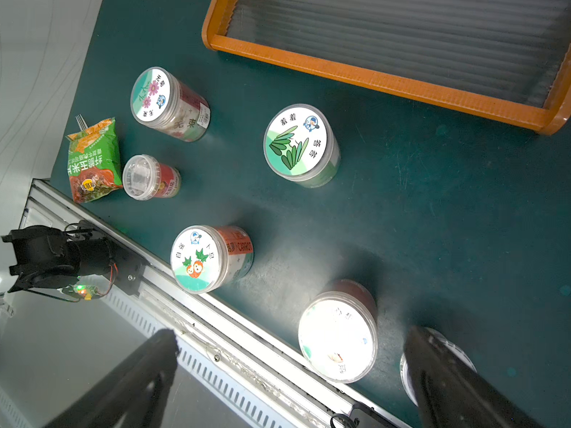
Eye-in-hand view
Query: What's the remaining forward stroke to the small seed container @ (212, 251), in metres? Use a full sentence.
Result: In the gripper's forward direction, the gap from the tips to the small seed container @ (212, 251) measures 0.193m.
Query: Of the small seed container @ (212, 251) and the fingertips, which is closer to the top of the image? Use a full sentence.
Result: The small seed container @ (212, 251) is closer to the top edge than the fingertips.
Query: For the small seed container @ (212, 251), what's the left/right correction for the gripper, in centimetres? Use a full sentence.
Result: Measured left/right from the fingertips, the small seed container @ (212, 251) sits 9.8cm left.
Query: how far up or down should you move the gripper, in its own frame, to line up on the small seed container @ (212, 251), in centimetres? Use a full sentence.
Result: The gripper's vertical error to the small seed container @ (212, 251), expressed in its own frame, is 10.0cm down.
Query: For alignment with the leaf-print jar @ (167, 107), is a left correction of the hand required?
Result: yes
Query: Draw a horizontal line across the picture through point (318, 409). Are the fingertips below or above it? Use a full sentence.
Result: The fingertips appear above point (318, 409) in the picture.
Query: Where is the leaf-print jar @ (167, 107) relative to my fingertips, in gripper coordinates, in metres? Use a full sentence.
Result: The fingertips will meet the leaf-print jar @ (167, 107) after a gripper-frame move of 0.180m left, 0.051m up and 0.316m forward.
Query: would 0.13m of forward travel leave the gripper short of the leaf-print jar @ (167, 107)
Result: yes
